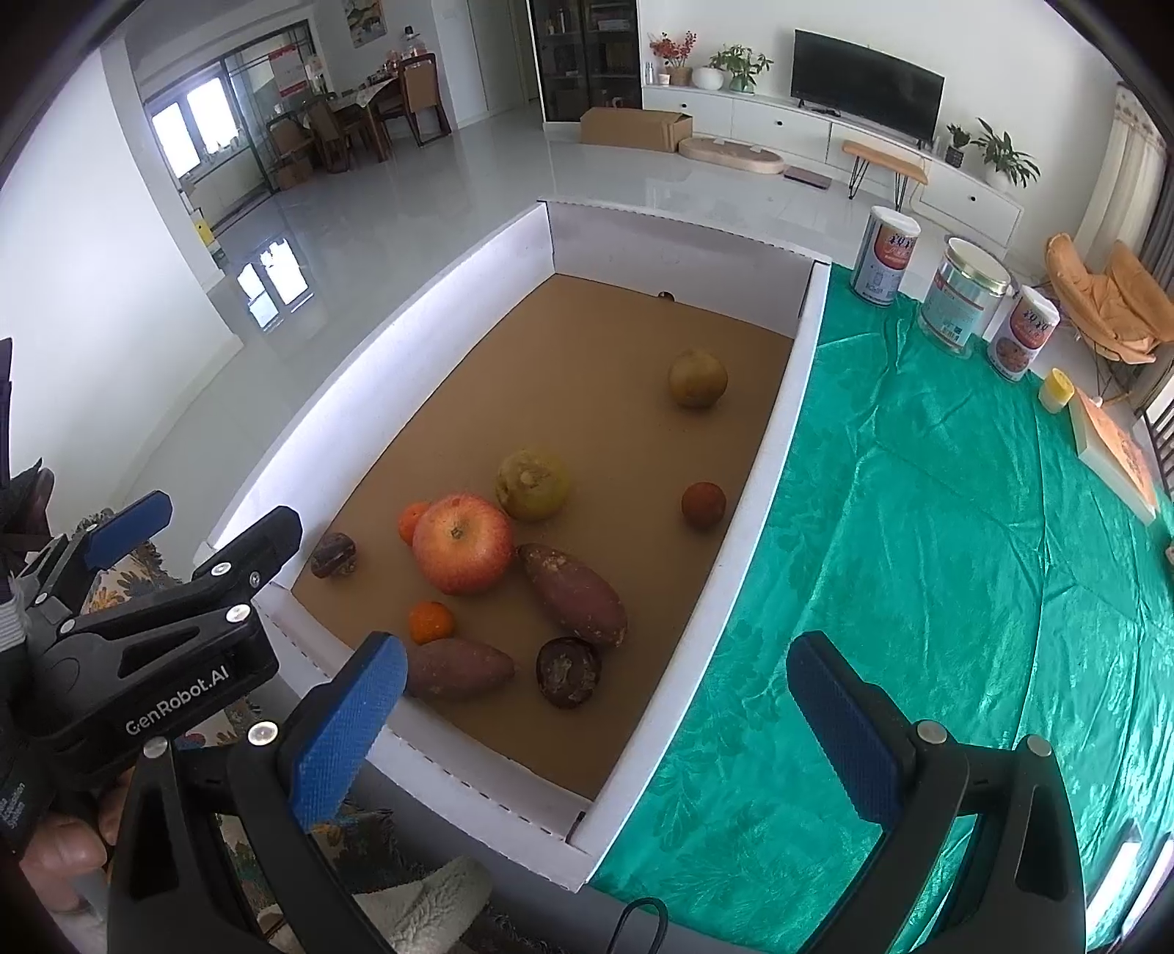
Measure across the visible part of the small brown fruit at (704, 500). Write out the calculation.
Actual span ≈ 3.5 cm
Opposite edges: (704, 481), (704, 532)
Apparent span = 532 - 481 = 51 px
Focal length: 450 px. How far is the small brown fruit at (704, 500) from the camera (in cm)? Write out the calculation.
Distance from the camera = focal length * actual span / apparent span = 450 * 3.5 / 51 = 30.9 cm
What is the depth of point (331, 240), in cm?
188.5
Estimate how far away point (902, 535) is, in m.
0.304
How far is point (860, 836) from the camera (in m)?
0.201
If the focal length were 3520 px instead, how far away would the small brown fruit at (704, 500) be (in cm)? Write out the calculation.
Distance from the camera = focal length * actual span / apparent span = 3520 * 3.5 / 51 = 241.6 cm
